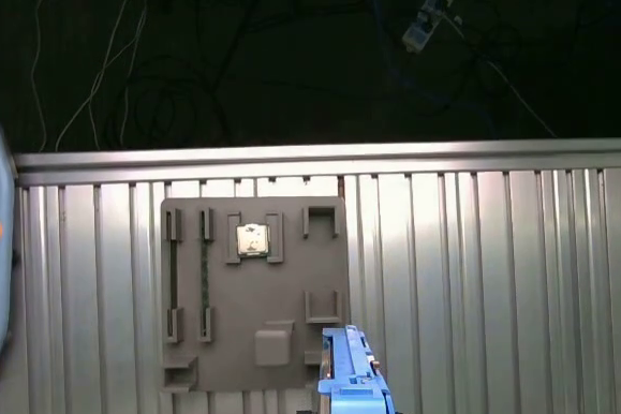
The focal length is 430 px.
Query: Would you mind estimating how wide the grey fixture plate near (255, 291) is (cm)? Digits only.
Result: 20.7
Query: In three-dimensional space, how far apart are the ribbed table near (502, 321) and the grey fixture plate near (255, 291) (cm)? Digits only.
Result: 29.2
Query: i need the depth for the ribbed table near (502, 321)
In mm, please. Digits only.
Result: 503
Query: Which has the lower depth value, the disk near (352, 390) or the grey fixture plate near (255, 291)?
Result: disk
